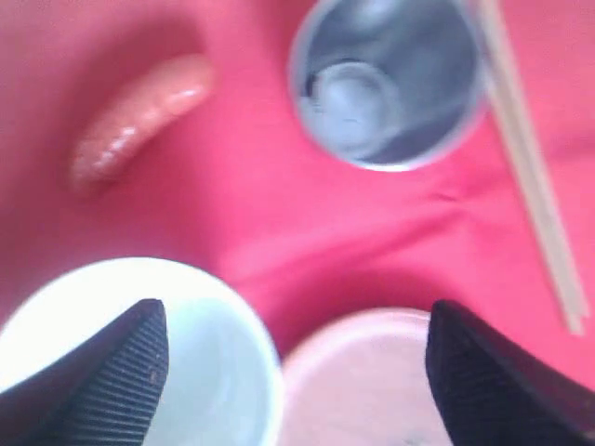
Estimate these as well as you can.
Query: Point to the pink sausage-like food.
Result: (x=140, y=115)
